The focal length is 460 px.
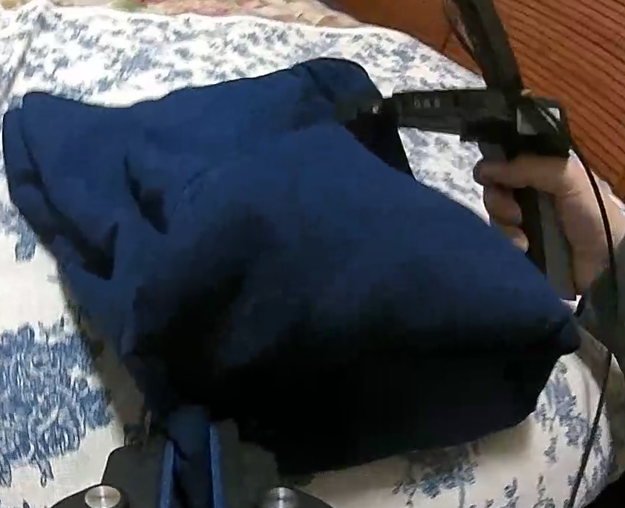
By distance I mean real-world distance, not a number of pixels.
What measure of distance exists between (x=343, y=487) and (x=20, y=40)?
57.0 cm

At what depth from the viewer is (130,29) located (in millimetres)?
587

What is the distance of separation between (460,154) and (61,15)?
61.6 centimetres

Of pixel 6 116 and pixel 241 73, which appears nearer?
pixel 6 116

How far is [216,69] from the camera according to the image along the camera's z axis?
52.6 centimetres

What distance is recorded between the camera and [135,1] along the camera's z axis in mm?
776

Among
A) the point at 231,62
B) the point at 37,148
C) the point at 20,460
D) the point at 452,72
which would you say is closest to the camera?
the point at 20,460

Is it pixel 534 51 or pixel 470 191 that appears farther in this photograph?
pixel 534 51

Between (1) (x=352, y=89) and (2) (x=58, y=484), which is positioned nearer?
(2) (x=58, y=484)

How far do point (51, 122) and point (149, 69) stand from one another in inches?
10.26

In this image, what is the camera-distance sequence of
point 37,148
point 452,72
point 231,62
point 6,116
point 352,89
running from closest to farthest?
point 37,148, point 6,116, point 352,89, point 231,62, point 452,72

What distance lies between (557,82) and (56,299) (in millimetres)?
1082

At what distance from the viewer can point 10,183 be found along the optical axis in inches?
8.41

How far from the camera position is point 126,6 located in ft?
2.390

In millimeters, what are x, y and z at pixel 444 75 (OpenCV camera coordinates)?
(271, -342, 822)

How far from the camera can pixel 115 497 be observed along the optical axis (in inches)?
2.70

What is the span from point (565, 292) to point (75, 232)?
0.919 feet

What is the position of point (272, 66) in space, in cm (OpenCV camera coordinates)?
(-4.4, -26.3, 60.8)

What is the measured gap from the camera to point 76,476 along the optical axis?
115 mm

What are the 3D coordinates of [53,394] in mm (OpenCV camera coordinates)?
(-86, 47, 132)

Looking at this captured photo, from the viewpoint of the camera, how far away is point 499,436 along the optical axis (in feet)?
0.698

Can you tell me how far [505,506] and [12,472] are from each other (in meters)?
0.215

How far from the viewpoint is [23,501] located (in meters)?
0.100
